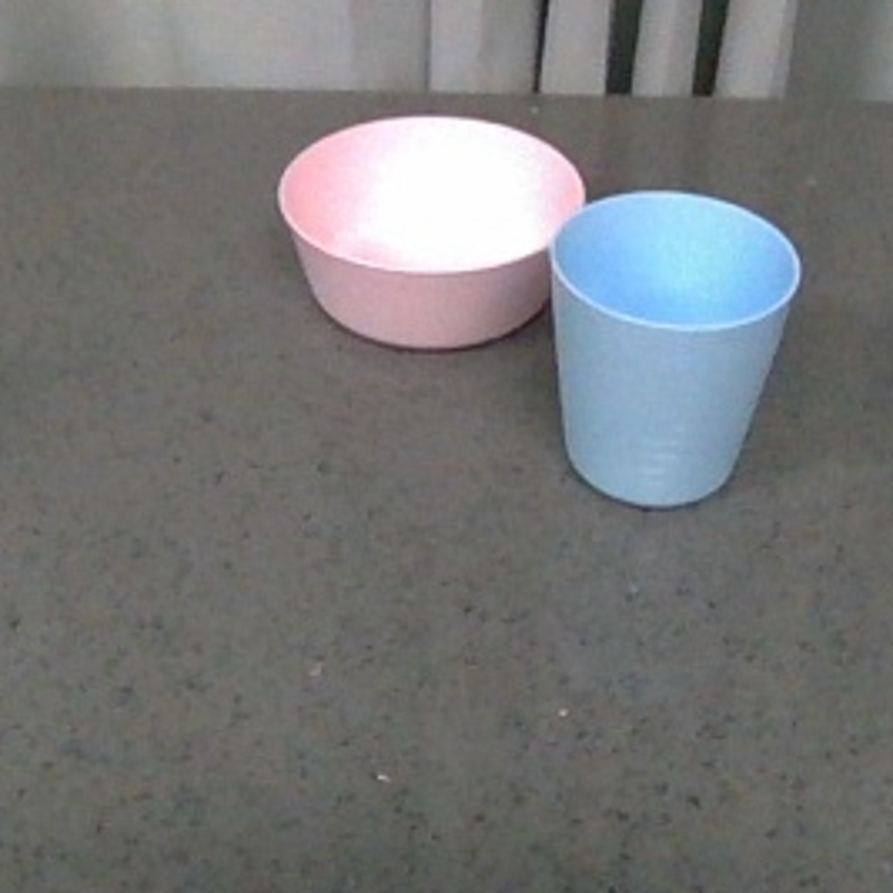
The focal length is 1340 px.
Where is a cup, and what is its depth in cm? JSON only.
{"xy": [680, 285], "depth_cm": 45.2}
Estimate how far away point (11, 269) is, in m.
0.571
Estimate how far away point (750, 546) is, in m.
0.424
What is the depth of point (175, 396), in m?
0.494
